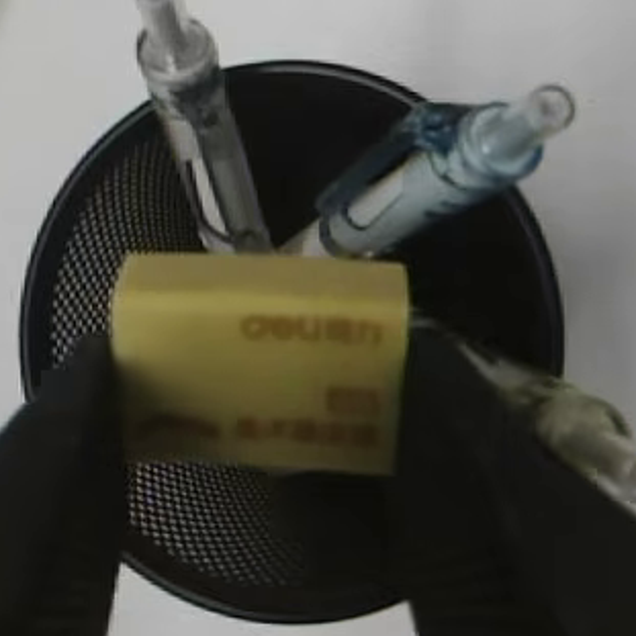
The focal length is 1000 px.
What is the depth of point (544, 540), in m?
0.08
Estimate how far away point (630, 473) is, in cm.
11.6
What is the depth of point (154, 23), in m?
0.14
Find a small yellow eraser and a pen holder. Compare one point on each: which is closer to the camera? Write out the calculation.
Small yellow eraser: at (254, 360), depth ≈ 10.6 cm
Pen holder: at (250, 544), depth ≈ 15.7 cm
Comparison: 10.6 < 15.7
Closer: small yellow eraser
